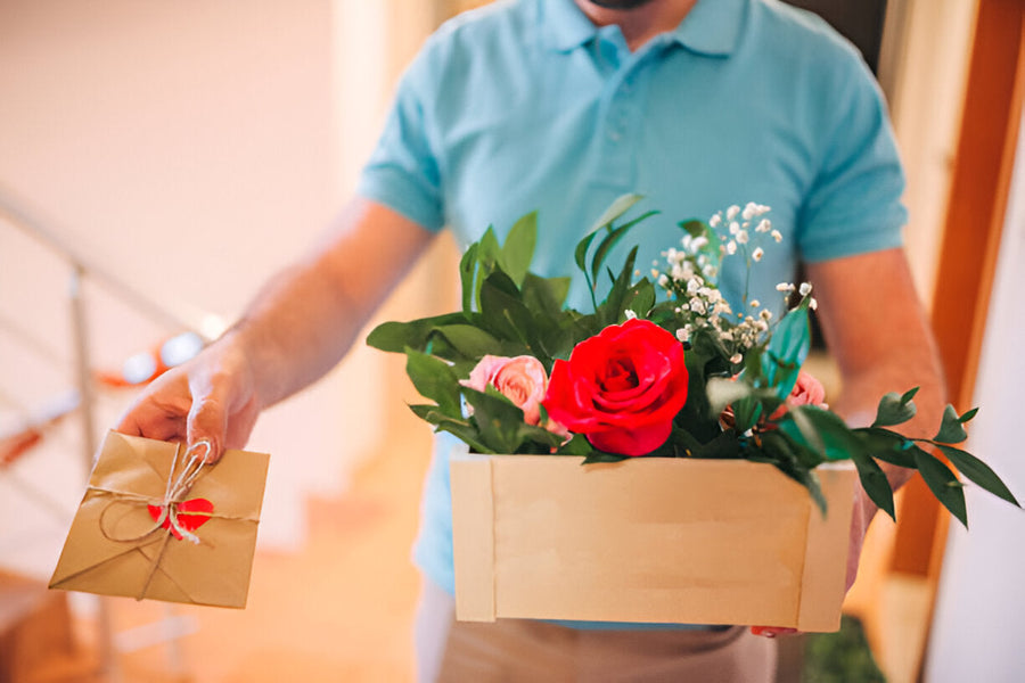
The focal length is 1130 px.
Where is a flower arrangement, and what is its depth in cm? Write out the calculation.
Pixel: (655, 363)
Endpoints: (377, 327), (1015, 500)
Span in pixels = sqrt((1015 - 377)^2 + (500 - 327)^2) = 661 px
Real span: about 46.0 cm
Distance = focal length * real span / span in pixels = 1130 * 46.0 / 661 = 78.6 cm
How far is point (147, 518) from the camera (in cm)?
83.7
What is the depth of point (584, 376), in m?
0.751
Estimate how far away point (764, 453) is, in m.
0.775
